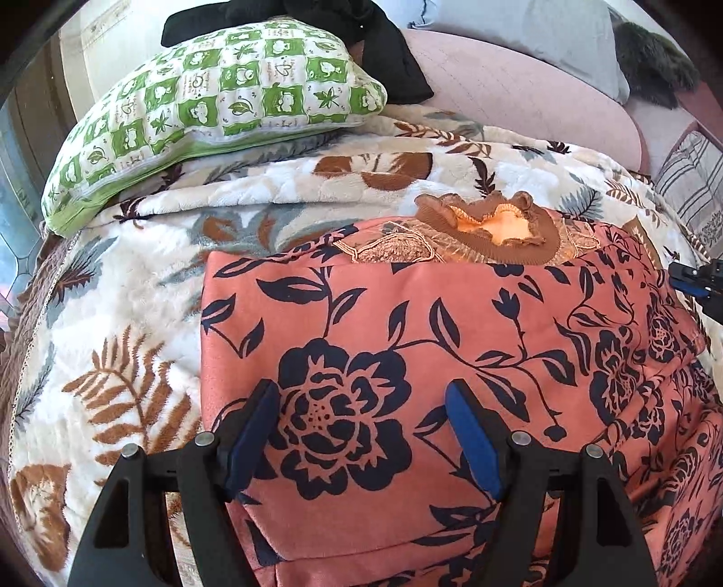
What's the range from the camera to the salmon floral garment at (x=452, y=342)?
[a] 5.5 in
[b] 10.1 in
a
Depth of the leaf-print blanket at (x=135, y=325) from the viewer?
[a] 10.6 in
[b] 6.3 in
b
What's the distance to the spot at (x=302, y=335) from the camera position?
[a] 2.6 in
[b] 0.6 in
[c] 1.2 in
[d] 5.5 in
d
I'd like to know the distance between the spot at (x=302, y=335) and the leaf-print blanket at (x=135, y=325).
[a] 1.2 in
[b] 2.6 in
[c] 5.7 in
[d] 0.6 in
c
What's the camera's distance to the spot at (x=503, y=238)?
[a] 8.0 in
[b] 13.5 in
[c] 4.7 in
a
How far does the camera sit from the spot at (x=557, y=425)?
[a] 4.2 in
[b] 9.0 in
a
